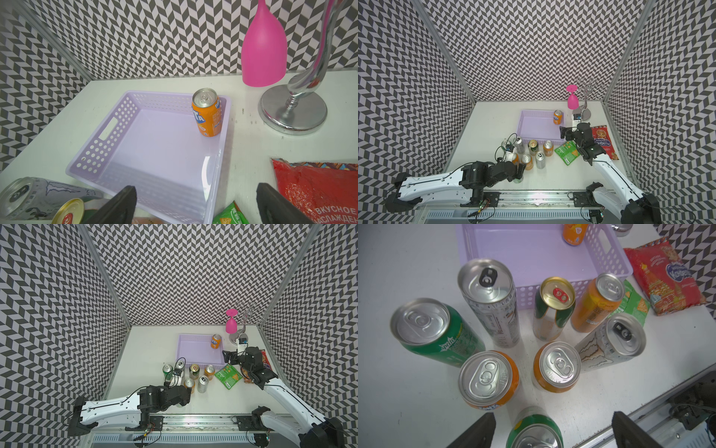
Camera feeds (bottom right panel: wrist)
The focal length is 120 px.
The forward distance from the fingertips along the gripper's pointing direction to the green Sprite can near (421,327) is 66 mm.
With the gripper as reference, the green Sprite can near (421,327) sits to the left.
